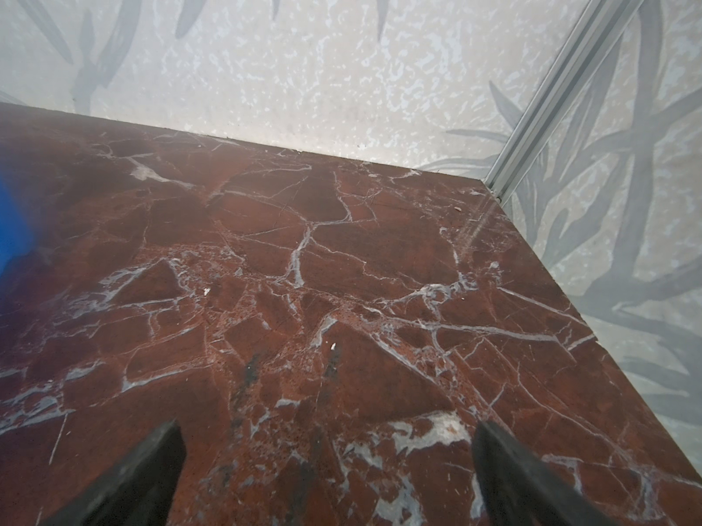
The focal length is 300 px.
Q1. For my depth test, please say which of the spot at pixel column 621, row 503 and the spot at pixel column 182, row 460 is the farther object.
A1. the spot at pixel column 621, row 503

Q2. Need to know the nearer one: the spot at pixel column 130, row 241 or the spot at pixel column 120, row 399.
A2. the spot at pixel column 120, row 399

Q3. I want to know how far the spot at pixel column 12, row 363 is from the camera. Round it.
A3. 15cm

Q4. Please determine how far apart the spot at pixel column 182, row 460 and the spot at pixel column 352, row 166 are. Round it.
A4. 36cm

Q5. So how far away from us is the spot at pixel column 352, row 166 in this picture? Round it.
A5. 40cm

